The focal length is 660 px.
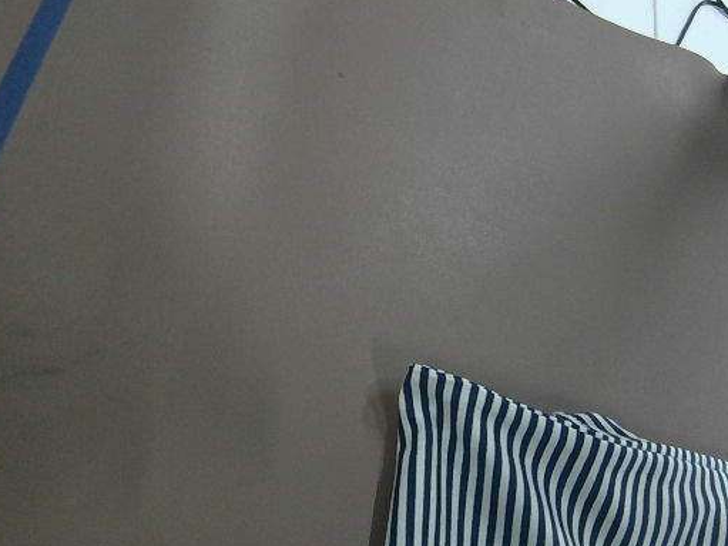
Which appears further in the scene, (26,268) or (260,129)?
(260,129)

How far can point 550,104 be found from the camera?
357 millimetres

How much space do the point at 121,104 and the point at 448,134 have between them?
149mm

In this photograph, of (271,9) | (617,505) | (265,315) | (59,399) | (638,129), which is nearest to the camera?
(59,399)

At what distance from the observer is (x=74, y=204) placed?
0.808 feet

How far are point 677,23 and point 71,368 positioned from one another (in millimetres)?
609

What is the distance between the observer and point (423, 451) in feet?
0.85

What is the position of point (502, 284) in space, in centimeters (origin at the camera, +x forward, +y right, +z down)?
(30.4, 6.4, 0.5)

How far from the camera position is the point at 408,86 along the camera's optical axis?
1.068 ft

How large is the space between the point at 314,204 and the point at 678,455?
20.0 cm

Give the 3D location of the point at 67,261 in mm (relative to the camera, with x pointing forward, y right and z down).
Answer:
(238, -106, -4)

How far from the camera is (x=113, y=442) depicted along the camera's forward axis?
222 mm

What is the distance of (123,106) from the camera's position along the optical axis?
267 mm

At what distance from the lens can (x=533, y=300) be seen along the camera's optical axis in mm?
307

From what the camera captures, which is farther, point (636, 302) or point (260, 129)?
point (636, 302)

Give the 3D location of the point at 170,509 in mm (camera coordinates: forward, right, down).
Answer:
(221, -65, 79)

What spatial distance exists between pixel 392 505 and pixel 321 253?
10.4 cm

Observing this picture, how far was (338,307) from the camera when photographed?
270mm

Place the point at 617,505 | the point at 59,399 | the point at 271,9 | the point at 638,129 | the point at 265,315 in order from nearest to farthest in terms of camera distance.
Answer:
the point at 59,399
the point at 265,315
the point at 617,505
the point at 271,9
the point at 638,129

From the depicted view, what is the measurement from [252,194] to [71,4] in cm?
10.7

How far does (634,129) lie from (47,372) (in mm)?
321

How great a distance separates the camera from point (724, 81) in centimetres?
41.7

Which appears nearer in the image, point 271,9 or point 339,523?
point 339,523
